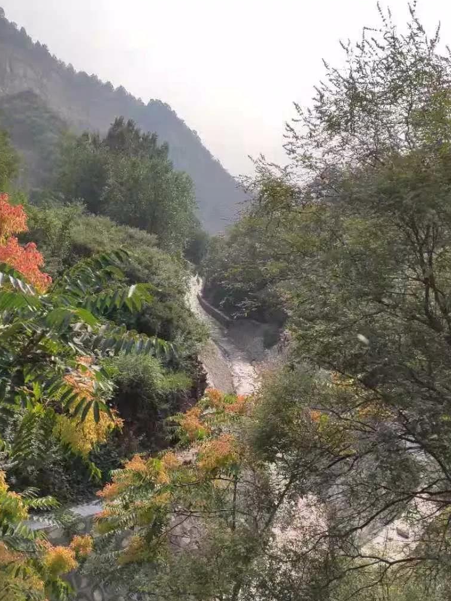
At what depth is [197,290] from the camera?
3260 cm

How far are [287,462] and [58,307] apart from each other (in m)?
4.15

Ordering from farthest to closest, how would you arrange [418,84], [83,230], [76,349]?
1. [83,230]
2. [418,84]
3. [76,349]

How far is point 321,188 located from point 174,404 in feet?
26.4

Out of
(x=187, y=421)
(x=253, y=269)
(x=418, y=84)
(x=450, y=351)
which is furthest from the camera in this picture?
(x=187, y=421)

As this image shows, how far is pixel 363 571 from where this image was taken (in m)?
5.79

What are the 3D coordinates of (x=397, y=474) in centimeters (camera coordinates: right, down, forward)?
(154, 156, 463)

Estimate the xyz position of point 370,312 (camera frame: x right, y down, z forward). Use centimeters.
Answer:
(126, 11, 463)

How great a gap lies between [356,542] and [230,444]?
7.10 feet

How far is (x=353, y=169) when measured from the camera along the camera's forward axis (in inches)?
203

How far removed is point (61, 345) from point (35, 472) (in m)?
7.76

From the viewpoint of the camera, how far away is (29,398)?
2.72 m

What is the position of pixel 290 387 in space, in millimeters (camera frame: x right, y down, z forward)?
(695, 941, 5632)

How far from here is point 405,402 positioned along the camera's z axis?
4.33 meters

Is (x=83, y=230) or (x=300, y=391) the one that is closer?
(x=300, y=391)

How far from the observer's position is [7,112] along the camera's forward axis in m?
69.6

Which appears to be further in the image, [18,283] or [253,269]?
[253,269]

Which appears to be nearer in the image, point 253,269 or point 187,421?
point 253,269

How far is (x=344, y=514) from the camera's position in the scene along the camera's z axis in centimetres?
534

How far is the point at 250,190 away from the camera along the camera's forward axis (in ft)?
19.7

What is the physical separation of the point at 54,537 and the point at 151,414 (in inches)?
171

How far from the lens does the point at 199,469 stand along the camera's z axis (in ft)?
21.3

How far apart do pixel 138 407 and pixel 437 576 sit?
7876 mm
